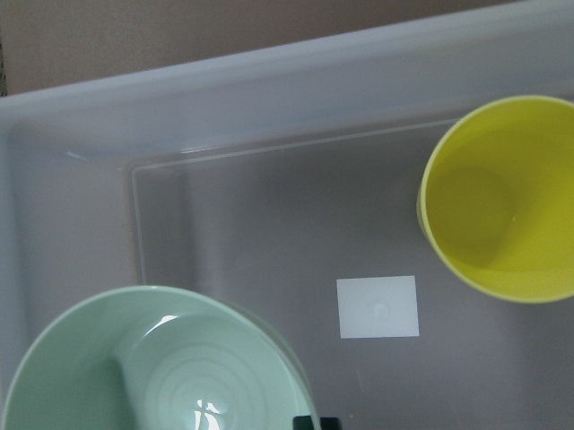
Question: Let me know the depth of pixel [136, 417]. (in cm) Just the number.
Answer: 21.2

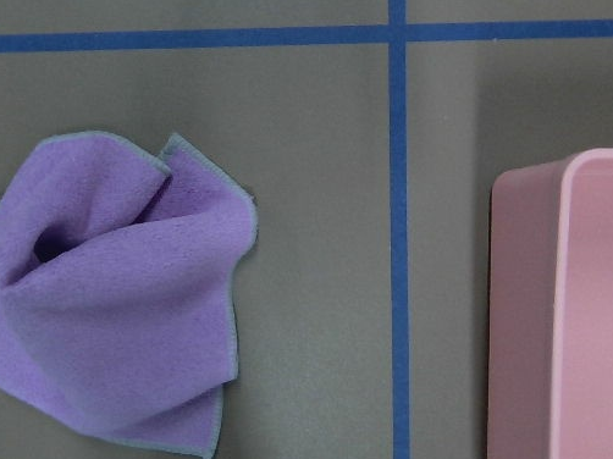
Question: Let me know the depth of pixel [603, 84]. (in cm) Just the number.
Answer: 33.5

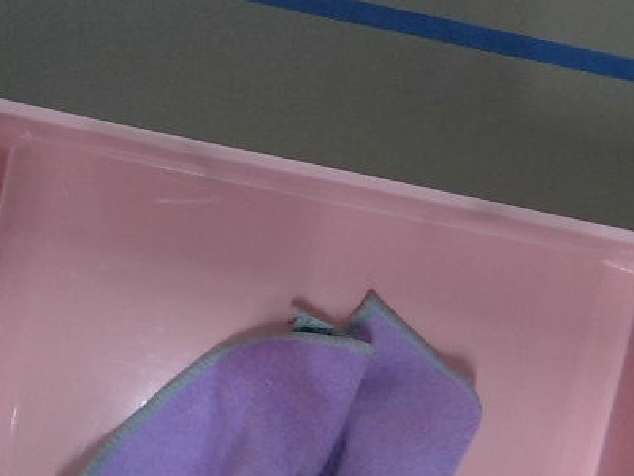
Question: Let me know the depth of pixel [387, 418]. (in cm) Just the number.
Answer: 32.1

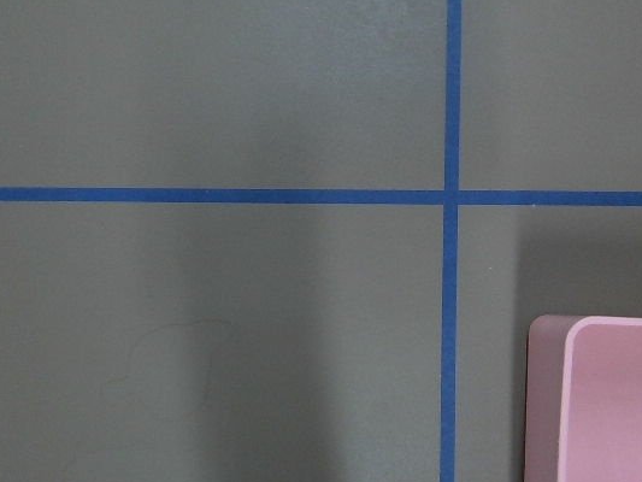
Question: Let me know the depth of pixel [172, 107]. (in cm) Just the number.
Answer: 41.0

